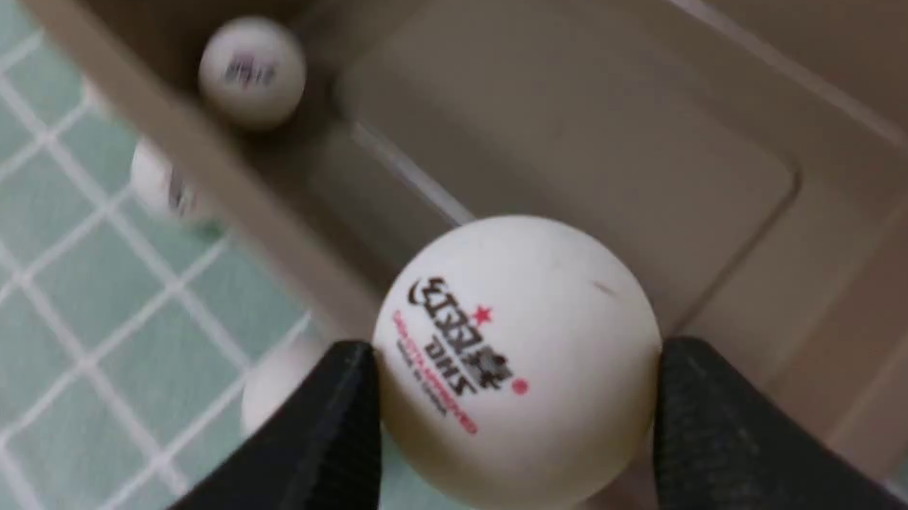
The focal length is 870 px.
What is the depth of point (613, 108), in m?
0.334
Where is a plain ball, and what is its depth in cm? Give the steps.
Position in the image: (519, 338)
Endpoints: (381, 365), (658, 360)
Size in pixels = √((658 − 381)² + (365 − 360)²) = 277 px
Physical size ≈ 3.4 cm
Distance from the camera = focal length × physical size ÷ size in pixels = 870 × 3.4 ÷ 277 = 10.7 cm
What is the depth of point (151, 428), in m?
0.300
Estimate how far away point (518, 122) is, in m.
0.335
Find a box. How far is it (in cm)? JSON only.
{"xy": [697, 36], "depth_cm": 34.4}
